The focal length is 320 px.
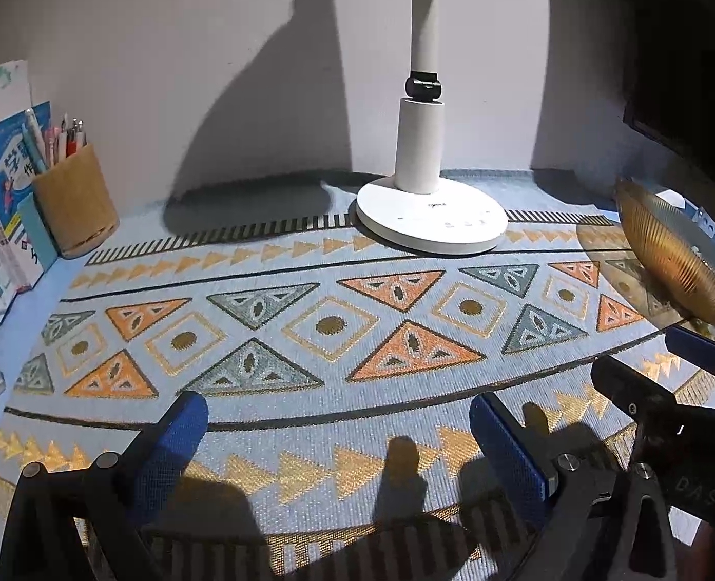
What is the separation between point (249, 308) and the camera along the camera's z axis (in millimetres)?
211

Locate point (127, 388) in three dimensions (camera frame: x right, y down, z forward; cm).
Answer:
(-14.3, 6.1, 15.2)

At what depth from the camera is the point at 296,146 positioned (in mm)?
345

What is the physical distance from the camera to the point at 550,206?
36.8 centimetres

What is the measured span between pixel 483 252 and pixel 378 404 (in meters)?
0.180

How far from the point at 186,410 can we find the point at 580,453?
0.193 meters

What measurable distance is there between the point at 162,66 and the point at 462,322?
404 mm

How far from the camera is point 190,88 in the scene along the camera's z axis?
0.269 m

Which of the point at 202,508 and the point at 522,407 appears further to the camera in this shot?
the point at 522,407

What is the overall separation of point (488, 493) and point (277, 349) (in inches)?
5.65

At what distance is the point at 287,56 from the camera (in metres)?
0.272

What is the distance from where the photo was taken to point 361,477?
0.126 metres

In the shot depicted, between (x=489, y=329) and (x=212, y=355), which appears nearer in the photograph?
(x=212, y=355)

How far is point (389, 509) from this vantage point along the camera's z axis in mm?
114

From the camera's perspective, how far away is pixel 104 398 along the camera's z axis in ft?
0.469

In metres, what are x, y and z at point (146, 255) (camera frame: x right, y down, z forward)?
(-0.211, -0.037, 0.265)

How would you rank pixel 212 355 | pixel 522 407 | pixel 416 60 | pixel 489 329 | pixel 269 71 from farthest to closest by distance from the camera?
1. pixel 269 71
2. pixel 416 60
3. pixel 489 329
4. pixel 212 355
5. pixel 522 407
